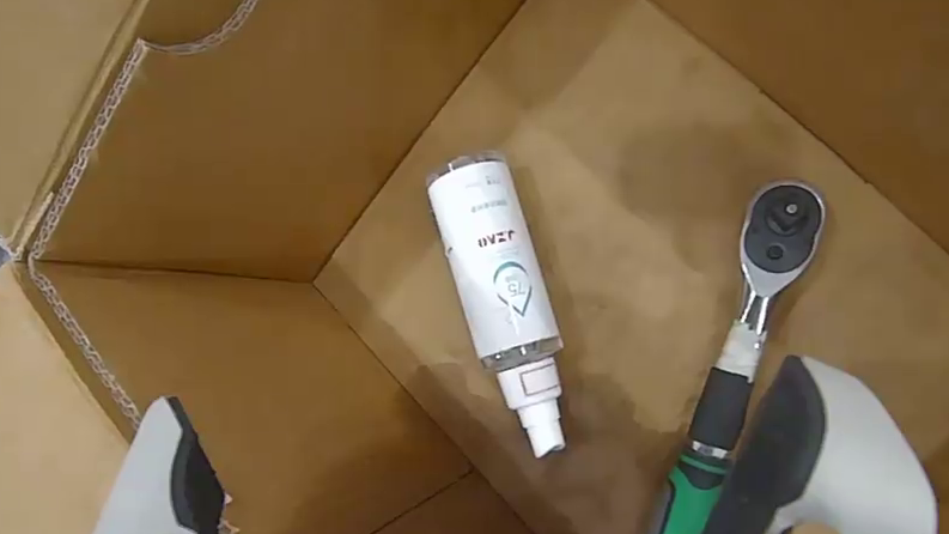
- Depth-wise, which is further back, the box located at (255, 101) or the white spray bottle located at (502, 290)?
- It would be the white spray bottle.
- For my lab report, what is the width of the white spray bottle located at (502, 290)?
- My estimate is 37 millimetres.
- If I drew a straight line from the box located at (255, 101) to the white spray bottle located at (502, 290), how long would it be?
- Straight line: 120 millimetres.
